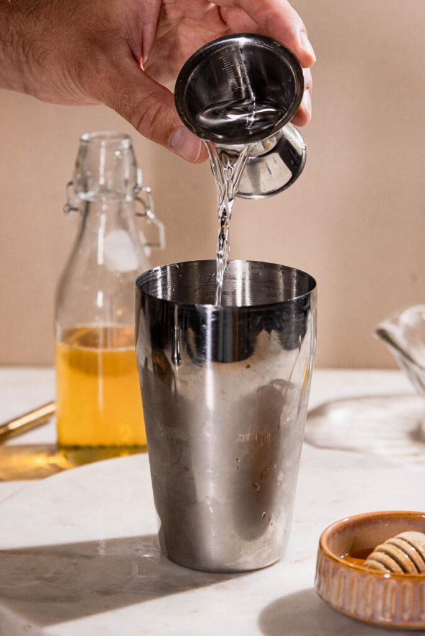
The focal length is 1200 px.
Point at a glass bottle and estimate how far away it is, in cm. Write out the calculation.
Pixel: (100, 300)
Edge pixels: (95, 445), (110, 132)
Apparent size = √((110 - 95)² + (445 - 132)²) = 313 px
Physical size ≈ 18.9 cm
Depth = focal length · physical size / apparent size = 1200 · 18.9 / 313 = 72.5 cm
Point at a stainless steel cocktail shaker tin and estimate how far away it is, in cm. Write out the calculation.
Pixel: (224, 405)
Edge pixels: (222, 571), (232, 261)
Apparent size = √((232 - 222)² + (571 - 261)²) = 310 px
Physical size ≈ 13.9 cm
Depth = focal length · physical size / apparent size = 1200 · 13.9 / 310 = 53.8 cm
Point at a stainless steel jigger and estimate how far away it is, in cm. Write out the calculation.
Pixel: (250, 86)
Edge pixels: (216, 40), (284, 189)
Apparent size = √((284 - 216)² + (189 - 40)²) = 164 px
Physical size ≈ 8.0 cm
Depth = focal length · physical size / apparent size = 1200 · 8.0 / 164 = 58.5 cm
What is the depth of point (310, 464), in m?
0.660
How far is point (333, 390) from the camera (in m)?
0.875
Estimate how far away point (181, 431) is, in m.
0.534
